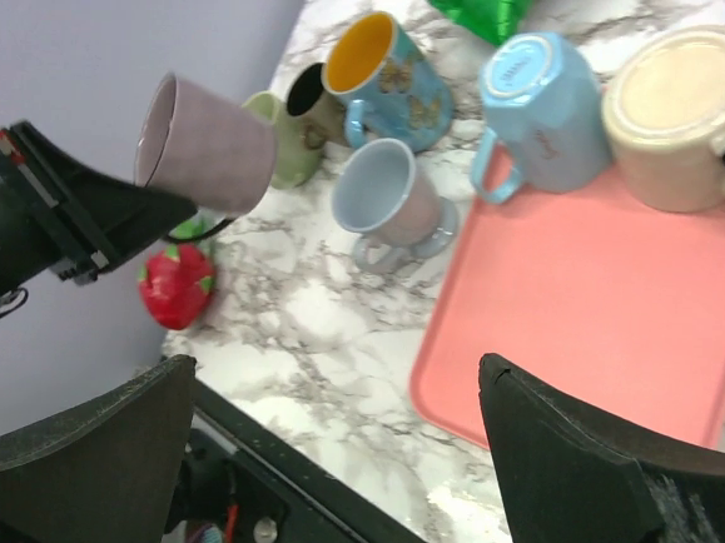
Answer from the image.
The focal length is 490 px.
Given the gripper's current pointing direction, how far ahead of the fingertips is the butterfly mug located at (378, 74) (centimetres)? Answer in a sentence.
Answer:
The remaining forward travel before the fingers are even with the butterfly mug located at (378, 74) is 34.2 cm.
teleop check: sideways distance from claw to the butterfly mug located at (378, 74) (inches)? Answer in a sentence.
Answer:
For the fingers to line up with the butterfly mug located at (378, 74), the hand should shift 1.1 in right.
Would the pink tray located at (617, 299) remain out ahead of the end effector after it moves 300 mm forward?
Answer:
No.
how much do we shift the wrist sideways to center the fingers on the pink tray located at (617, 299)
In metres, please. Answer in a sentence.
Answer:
The side-to-side move that centers the gripper on the pink tray located at (617, 299) is 0.198 m right.
